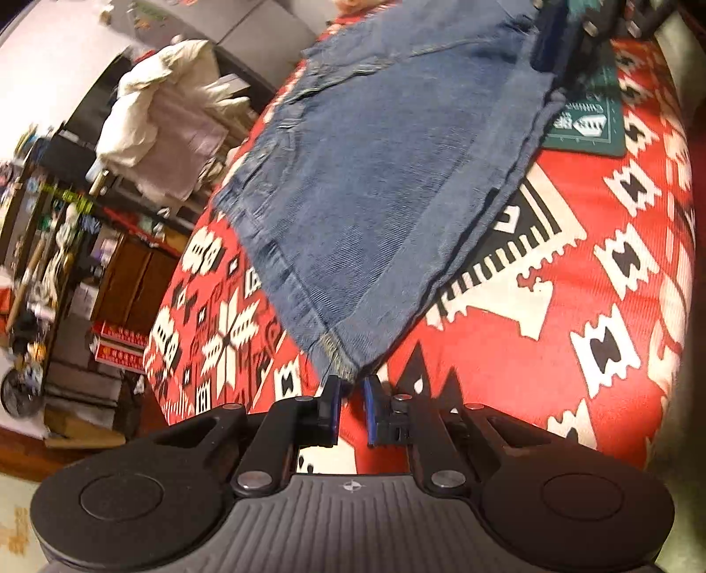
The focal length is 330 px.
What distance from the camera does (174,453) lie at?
0.202 feet

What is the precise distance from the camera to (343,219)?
0.224 metres

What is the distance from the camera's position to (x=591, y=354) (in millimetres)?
112

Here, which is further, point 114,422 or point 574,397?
point 114,422

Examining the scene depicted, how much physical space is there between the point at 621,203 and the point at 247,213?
315mm

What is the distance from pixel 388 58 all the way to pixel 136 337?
6.574 ft

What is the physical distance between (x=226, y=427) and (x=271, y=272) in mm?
183

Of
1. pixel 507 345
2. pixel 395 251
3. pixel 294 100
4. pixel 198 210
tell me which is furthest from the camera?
pixel 198 210

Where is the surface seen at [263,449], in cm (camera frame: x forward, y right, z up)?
(7.5, -2.2, -3.6)

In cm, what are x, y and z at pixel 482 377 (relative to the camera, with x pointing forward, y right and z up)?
(14.1, 6.0, -3.3)

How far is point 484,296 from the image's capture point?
0.502 ft

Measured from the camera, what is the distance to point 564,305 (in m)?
0.126

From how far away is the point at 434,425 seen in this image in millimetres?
92

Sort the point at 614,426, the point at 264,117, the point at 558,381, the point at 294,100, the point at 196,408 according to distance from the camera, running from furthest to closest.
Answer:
the point at 264,117 > the point at 294,100 > the point at 196,408 > the point at 558,381 > the point at 614,426

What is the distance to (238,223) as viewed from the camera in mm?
322

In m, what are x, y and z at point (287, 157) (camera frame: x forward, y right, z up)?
(0.304, -0.066, 0.152)

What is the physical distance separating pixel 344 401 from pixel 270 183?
238 millimetres

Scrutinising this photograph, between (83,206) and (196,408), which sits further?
(83,206)

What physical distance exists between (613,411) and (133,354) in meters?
2.180

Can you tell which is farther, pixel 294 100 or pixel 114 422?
pixel 114 422

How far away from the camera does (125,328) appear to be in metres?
1.592

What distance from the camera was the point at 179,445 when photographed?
73 millimetres

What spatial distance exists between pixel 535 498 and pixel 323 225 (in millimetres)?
220
